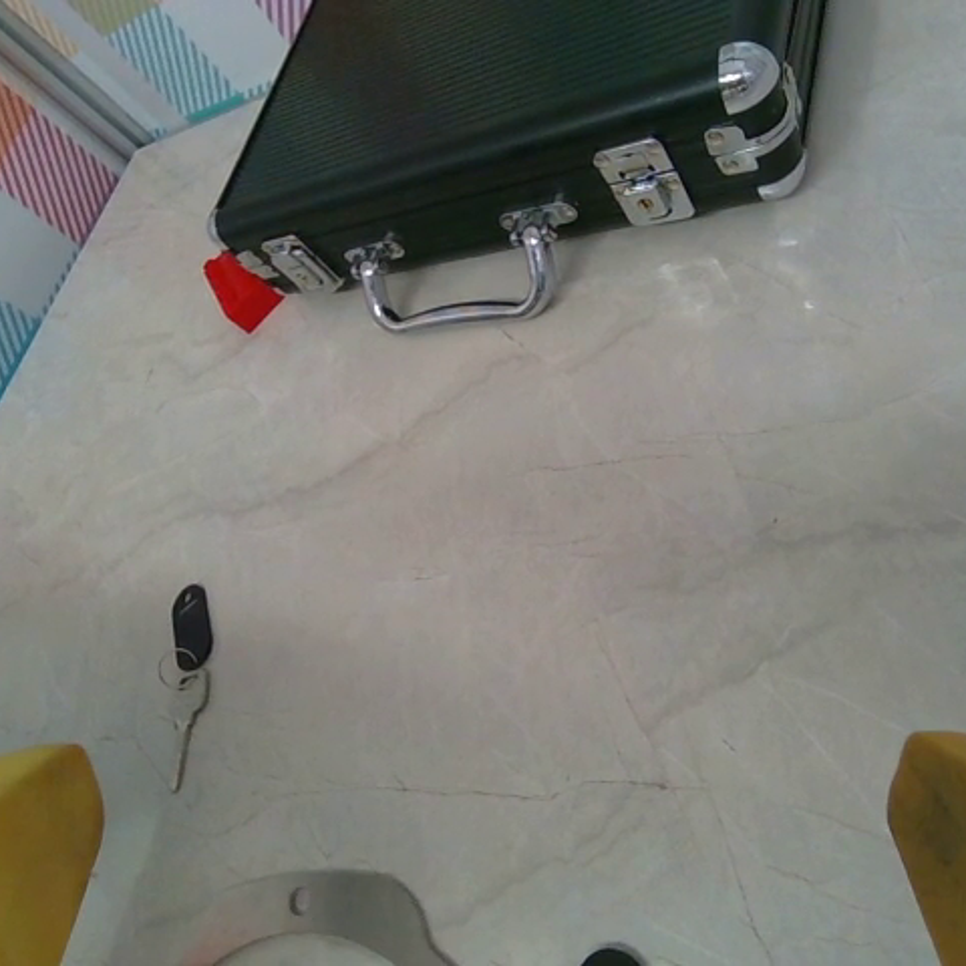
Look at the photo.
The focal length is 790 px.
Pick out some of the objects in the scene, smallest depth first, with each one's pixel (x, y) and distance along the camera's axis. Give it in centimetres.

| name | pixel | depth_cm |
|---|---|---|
| silver metal handcuff | [375, 912] | 26.7 |
| black briefcase | [391, 133] | 35.4 |
| red tag | [244, 298] | 46.7 |

